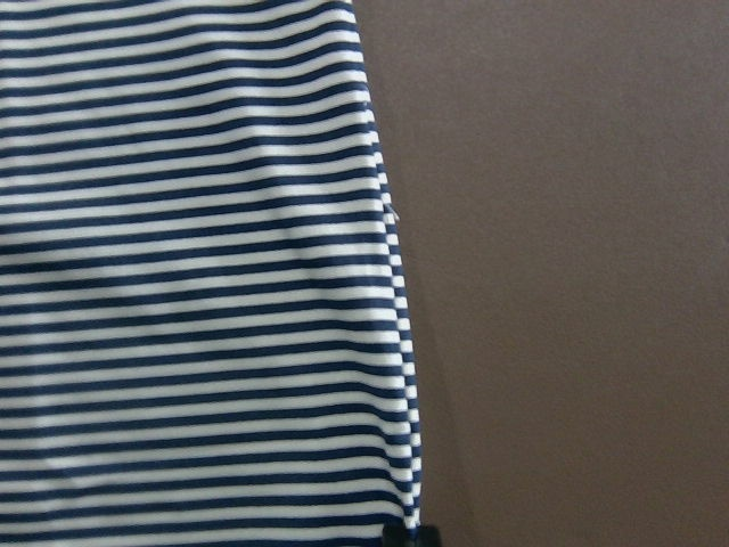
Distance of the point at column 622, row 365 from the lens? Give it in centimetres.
16.1 cm.
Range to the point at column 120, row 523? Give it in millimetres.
158 mm.
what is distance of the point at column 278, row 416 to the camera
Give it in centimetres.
15.8 cm.
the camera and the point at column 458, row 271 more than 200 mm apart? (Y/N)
N.
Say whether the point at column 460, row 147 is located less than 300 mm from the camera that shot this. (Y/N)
Y.
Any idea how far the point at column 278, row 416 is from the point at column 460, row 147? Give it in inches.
3.9 in.
